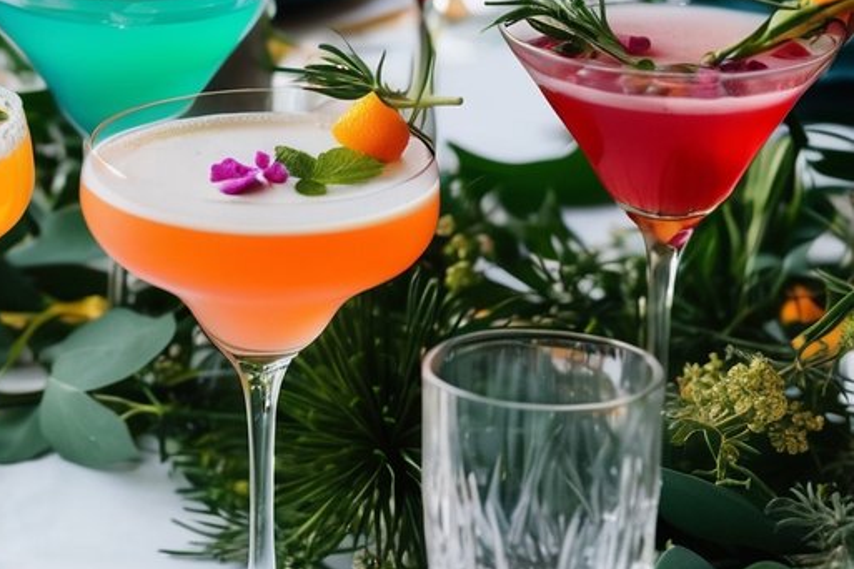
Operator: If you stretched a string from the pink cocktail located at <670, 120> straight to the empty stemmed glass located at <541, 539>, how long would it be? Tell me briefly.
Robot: About 19.1 centimetres.
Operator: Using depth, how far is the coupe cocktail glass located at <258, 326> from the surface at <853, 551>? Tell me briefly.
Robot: ~18.3 centimetres
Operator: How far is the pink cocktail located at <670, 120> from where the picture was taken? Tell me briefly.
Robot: Roughly 116.5 centimetres from the viewpoint.
